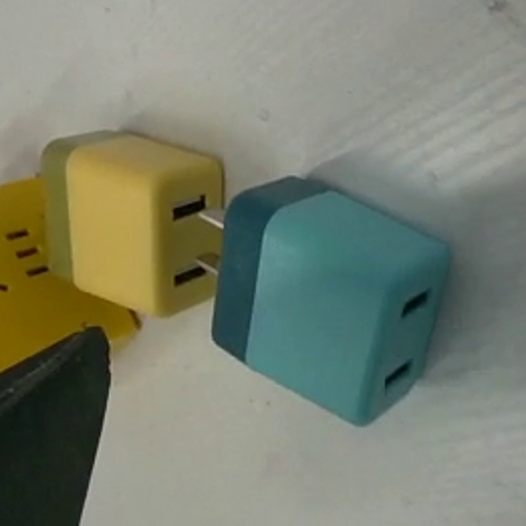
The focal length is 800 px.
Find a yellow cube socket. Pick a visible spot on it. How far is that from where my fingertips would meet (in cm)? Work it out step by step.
Where the fingertips would meet: pixel (329, 352), depth: about 14.9 cm
Yellow cube socket: pixel (129, 238), depth: about 19.6 cm
Forward = object depth - fingertip depth = 19.6 - 14.9 = 4.7 cm
Right of the fingertips: about -5.0 cm
Down from the fingertips: about -2.2 cm
Straight-line distance = sqrt(forward^2 + right^2 + down^2) = sqrt(4.7^2 + (-5.0)^2 + (-2.2)^2) = 7.2 cm
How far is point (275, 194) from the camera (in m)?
0.173
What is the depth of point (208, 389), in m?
0.235
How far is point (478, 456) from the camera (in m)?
0.181
